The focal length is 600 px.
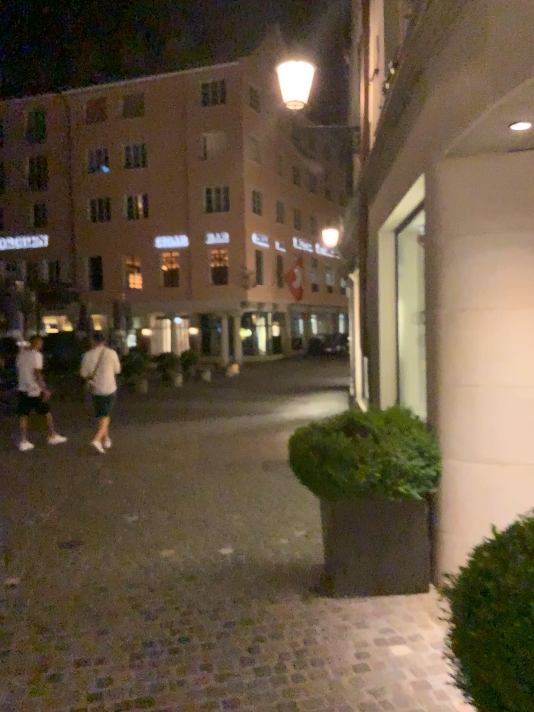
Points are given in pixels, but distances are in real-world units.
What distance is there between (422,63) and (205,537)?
3.78 meters

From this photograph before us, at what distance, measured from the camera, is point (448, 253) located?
362cm

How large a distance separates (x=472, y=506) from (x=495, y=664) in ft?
8.00

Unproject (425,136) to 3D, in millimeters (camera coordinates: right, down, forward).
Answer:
(970, -1286, 3641)

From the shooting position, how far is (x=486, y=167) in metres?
3.53

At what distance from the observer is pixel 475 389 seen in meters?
3.62

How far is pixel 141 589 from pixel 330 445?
5.19ft

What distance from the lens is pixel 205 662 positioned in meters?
3.04

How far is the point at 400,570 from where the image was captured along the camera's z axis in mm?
3727

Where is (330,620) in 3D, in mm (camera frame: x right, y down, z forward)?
(367, 1533, 3381)

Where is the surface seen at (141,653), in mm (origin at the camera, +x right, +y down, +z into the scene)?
(-650, 1602, 3146)

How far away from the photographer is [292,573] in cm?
406

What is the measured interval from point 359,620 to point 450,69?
3.03 m

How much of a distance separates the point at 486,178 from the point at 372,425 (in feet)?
5.35

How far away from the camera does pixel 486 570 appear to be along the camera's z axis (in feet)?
4.81

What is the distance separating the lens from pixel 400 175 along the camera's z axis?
4496 millimetres

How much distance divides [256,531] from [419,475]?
70.6 inches

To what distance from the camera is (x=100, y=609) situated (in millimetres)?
3676
